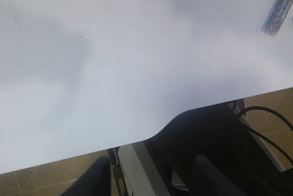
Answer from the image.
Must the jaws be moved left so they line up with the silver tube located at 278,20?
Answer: No
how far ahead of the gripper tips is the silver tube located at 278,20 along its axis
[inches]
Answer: 8.4
